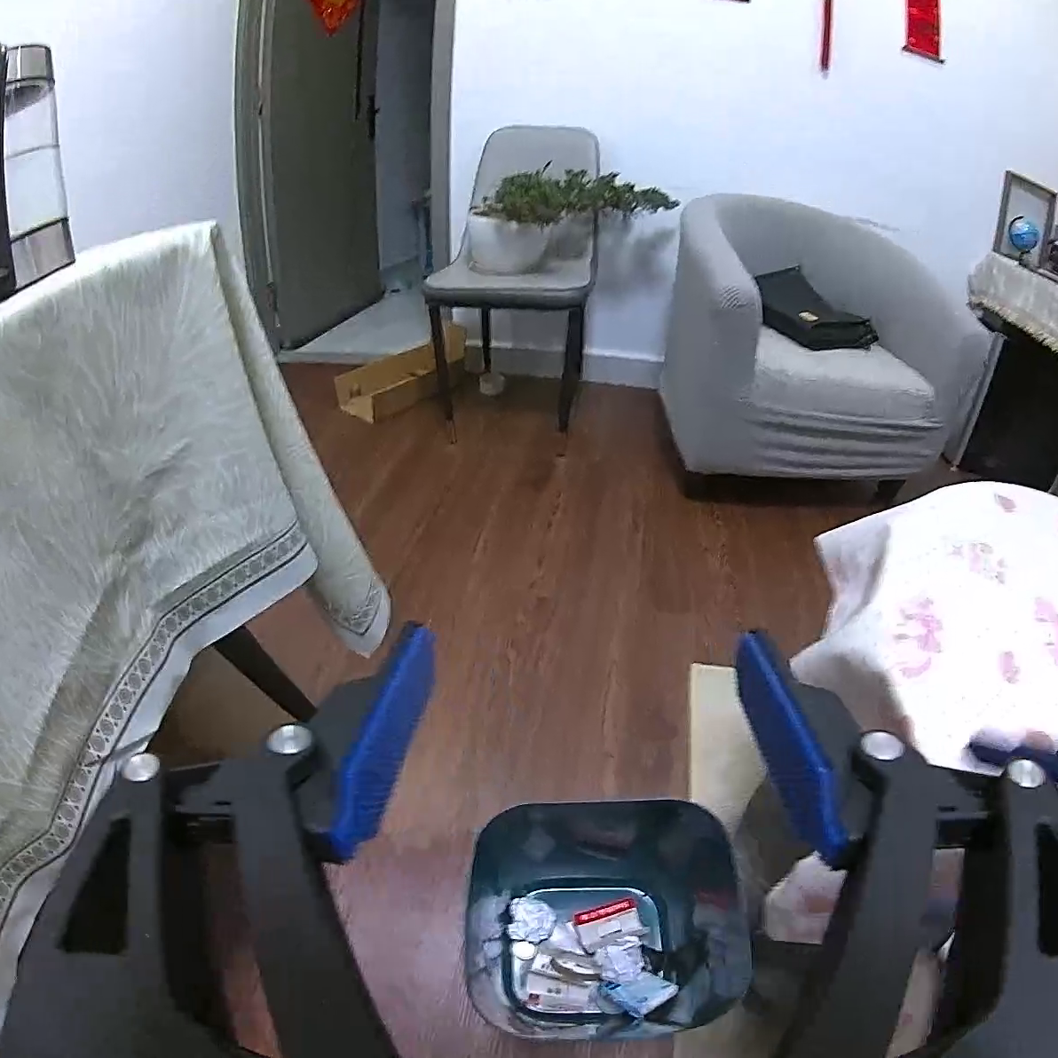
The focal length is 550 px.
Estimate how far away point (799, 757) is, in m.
0.082
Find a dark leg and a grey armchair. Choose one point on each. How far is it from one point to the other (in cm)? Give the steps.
Dark leg: pixel (578, 314), depth ≈ 123.0 cm
Grey armchair: pixel (755, 402), depth ≈ 105.4 cm
Difference in the image plane ≈ 42.9 cm
Depth difference = 123.0 − 105.4 = 17.6 cm
Total distance = √(difference in the image plane² + depth difference²) = √(42.9² + 17.6²) = 46.4 cm
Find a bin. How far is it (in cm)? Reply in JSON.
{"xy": [573, 856], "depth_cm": 51.7}
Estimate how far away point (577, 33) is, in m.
1.161
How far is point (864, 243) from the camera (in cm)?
126.3
